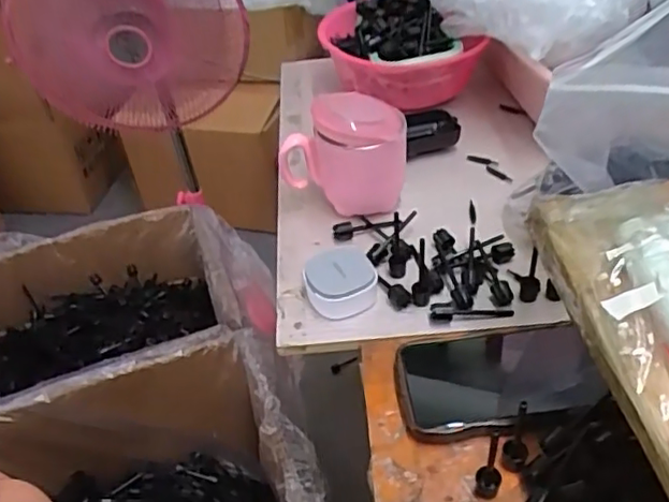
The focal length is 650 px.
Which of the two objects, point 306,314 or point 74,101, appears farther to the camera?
point 74,101

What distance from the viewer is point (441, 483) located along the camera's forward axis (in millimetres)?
398

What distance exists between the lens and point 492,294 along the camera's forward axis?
516 millimetres

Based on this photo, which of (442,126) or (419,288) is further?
(442,126)

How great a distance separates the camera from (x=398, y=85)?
689 mm

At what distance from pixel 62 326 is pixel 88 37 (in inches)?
18.10

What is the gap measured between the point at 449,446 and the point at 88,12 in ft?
2.845

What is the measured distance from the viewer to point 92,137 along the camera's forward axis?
181.1 cm

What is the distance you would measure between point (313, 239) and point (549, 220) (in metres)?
0.269

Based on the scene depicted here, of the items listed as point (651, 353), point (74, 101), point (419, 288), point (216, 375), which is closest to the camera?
point (651, 353)

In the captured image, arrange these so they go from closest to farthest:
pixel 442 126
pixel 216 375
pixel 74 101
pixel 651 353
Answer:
1. pixel 651 353
2. pixel 442 126
3. pixel 216 375
4. pixel 74 101

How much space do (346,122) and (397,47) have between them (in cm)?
19.5

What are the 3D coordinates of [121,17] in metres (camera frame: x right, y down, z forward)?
(-0.303, -0.332, 0.954)

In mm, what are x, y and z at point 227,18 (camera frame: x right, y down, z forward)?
(-170, -367, 1057)

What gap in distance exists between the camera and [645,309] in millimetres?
297

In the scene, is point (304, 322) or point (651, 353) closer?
point (651, 353)

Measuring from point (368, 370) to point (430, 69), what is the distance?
0.339m

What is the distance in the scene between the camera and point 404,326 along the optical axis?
504 mm

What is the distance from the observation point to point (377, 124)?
0.534m

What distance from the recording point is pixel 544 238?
1.174 ft

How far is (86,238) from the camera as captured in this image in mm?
1083

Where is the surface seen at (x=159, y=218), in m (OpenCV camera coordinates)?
(-0.293, -0.054, 1.101)

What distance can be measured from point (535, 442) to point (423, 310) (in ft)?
0.472
